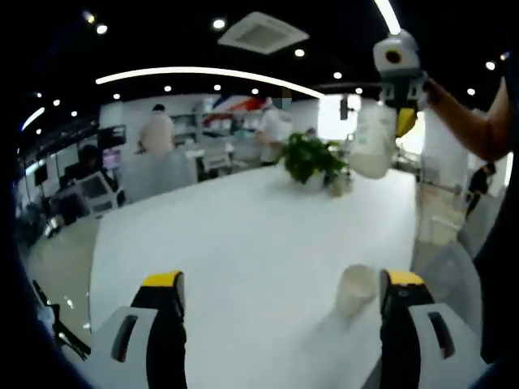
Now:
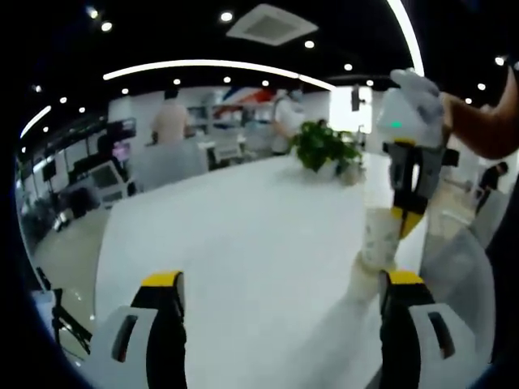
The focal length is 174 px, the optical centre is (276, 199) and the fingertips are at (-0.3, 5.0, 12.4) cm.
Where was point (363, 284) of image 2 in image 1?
[352, 296]
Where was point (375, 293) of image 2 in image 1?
[371, 298]
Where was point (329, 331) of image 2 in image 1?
[322, 337]
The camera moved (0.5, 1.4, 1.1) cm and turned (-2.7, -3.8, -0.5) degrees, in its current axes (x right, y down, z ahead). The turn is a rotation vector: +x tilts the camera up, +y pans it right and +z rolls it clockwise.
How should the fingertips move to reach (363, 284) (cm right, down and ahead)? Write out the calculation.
Same point in image 1: (352, 296)
Lens distortion: too large to triangulate
Depth: about 22.4 cm
Right of the camera: about 13.5 cm
Down from the camera: about 13.4 cm
Offset = (right, down, depth) - fingertips = (13.5, 13.4, 22.4) - (-0.3, 5.0, 12.4) = (13.8, 8.4, 10.0) cm
Between the fingers? no
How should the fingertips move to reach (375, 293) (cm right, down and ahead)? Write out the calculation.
Same point in image 1: (371, 298)
Lens distortion: too large to triangulate
Depth: about 22.7 cm
Right of the camera: about 16.6 cm
Down from the camera: about 15.9 cm
Offset = (right, down, depth) - fingertips = (16.6, 15.9, 22.7) - (-0.3, 5.0, 12.4) = (16.9, 10.9, 10.3) cm
Between the fingers? no
